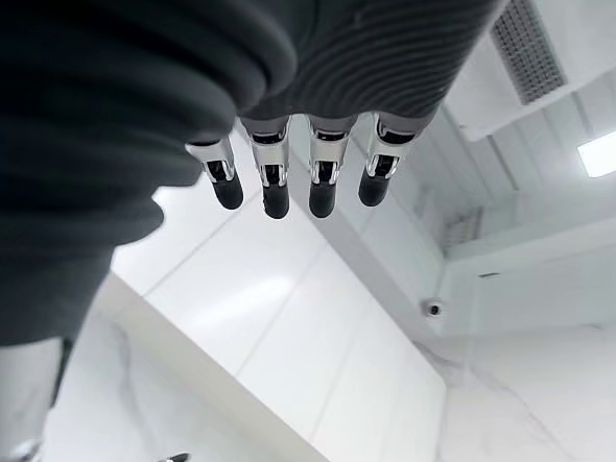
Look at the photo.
Please identify which of the spot at pixel (x=401, y=99) and the spot at pixel (x=73, y=112) is nearest the camera.
Answer:
spot at pixel (x=73, y=112)
What depth would a depth sensor at the camera report for the spot at pixel (x=232, y=174) in cm? No need to be exact. Number only.
Answer:
17
Which one is closer up, the spot at pixel (x=37, y=410) or the spot at pixel (x=38, y=267)?
Answer:
spot at pixel (x=38, y=267)
From where this photo was taken, how far away is the spot at pixel (x=167, y=113) in cm? No need to be exact. Number only.
Answer:
7
Camera distance of the spot at pixel (x=88, y=179) in cm? No need to be exact. Number only.
Answer:
7
How much distance lies between the spot at pixel (x=38, y=267) and the spot at pixel (x=88, y=179), point to point in cm? No need to be exact. Number only.
Answer:
4
Judging from the image, how far is the spot at pixel (x=73, y=112) from the spot at pixel (x=167, y=113) in cm? No need to be exact. Number only.
Answer:
2
